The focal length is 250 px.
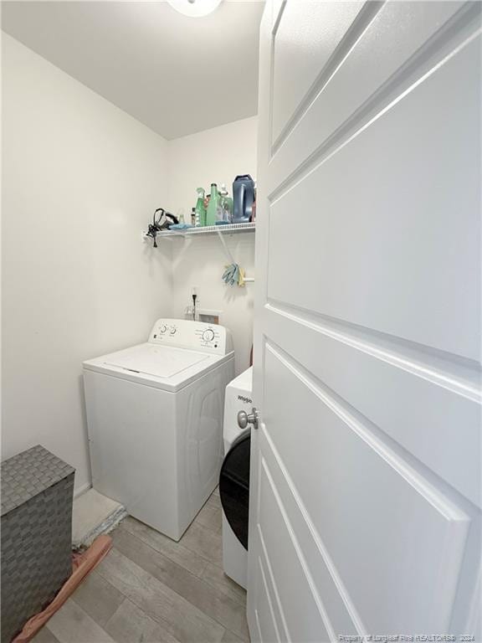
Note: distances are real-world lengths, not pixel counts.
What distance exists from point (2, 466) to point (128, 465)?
63 cm

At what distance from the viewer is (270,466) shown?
822mm

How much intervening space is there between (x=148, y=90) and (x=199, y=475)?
2.63 meters

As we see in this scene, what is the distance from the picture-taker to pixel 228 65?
1.46 m

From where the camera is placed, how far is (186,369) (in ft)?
5.20

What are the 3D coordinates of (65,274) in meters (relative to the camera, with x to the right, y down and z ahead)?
(-1.14, -0.31, 1.60)

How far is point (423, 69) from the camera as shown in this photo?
29 cm

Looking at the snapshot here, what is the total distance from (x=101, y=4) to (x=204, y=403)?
209 cm

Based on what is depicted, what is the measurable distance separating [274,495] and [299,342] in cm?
53

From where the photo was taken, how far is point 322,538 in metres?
0.52

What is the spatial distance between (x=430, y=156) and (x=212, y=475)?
2.10 meters

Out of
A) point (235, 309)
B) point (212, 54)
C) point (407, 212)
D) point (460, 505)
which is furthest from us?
point (235, 309)

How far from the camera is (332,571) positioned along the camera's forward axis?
0.48 m

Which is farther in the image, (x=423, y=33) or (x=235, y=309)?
(x=235, y=309)

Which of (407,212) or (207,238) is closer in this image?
(407,212)

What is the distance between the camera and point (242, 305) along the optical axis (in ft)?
6.89

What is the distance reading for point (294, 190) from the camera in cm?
65

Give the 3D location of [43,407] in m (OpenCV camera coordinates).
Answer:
(-1.25, 0.54, 1.55)

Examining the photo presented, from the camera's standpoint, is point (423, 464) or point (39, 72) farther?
point (39, 72)

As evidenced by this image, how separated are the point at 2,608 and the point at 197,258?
2250mm

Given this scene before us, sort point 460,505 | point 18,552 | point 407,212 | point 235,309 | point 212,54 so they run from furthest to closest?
point 235,309
point 212,54
point 18,552
point 407,212
point 460,505

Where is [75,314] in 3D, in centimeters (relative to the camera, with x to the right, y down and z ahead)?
(-113, -5, 168)

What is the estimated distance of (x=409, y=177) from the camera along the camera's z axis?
316 millimetres
